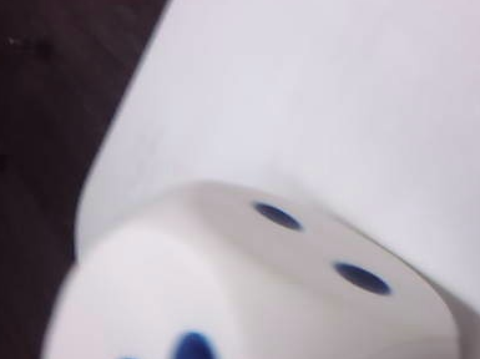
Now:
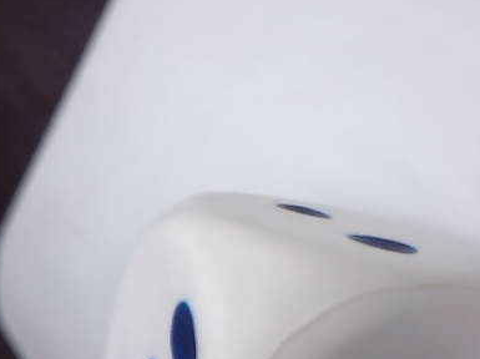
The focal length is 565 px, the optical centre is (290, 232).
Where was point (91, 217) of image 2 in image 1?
[196, 168]
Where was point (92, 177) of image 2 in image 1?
[198, 113]
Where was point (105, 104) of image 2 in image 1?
[216, 10]
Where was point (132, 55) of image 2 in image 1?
out of view
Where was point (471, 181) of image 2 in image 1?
out of view
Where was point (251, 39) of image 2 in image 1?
out of view
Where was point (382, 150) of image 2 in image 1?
out of view
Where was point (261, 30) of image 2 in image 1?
out of view
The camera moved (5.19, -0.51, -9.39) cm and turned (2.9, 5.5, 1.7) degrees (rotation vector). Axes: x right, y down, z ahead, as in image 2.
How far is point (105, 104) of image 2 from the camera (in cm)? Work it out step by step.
Match in image 1: (216, 10)
Lens distortion: small
Without the rotation = (216, 10) rotated by (-2.9, -5.5, -1.7) degrees = (156, 42)
Shift in y = 42 − 104 = -62 px
Pixels from centre = 42 − 232 = -190 px
Depth = (focal length × move down − pixels from centre × move ahead) / shift = (565 × (-0.51) − (-190) × (-9.39)) / (-62) = (-288.15 − 1784.1) / (-62) = -2072.25 / (-62) = 33.4 cm
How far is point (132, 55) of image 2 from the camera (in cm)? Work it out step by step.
Match in image 1: out of view, so can't triangulate
Depth by eye ≈ 32.3 cm
